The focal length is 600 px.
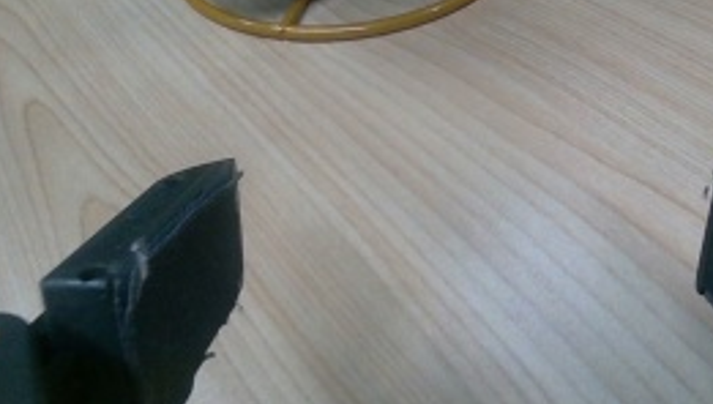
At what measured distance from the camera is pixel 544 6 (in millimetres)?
216

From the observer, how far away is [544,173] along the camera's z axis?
0.170 meters

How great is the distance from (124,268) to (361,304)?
0.092 meters

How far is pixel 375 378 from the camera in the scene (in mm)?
142

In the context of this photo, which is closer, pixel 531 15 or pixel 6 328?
pixel 6 328

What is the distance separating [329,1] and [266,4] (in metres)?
0.026

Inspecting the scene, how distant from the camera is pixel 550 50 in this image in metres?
0.202

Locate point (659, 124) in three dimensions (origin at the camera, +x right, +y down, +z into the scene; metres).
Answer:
(0.094, -0.024, 0.175)

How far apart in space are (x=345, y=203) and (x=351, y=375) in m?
0.051

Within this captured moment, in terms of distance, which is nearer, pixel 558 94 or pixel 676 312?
pixel 676 312

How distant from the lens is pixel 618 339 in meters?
0.138

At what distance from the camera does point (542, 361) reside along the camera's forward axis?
138mm

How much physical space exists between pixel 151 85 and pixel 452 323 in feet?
0.457

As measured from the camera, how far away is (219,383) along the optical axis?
0.483 feet

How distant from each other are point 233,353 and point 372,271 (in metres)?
0.040

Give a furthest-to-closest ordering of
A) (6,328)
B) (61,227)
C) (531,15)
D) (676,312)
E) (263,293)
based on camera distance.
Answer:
(531,15) > (61,227) > (263,293) > (676,312) > (6,328)

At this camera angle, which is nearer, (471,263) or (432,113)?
(471,263)

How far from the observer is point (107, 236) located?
7.5cm

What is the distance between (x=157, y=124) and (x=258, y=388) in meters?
0.102

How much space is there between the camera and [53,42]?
242 millimetres

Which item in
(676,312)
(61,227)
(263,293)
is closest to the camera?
(676,312)

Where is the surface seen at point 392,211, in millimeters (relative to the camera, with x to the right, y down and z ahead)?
(11, 3, 170)

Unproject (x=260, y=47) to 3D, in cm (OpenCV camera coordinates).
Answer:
(-3.5, -5.8, 22.4)
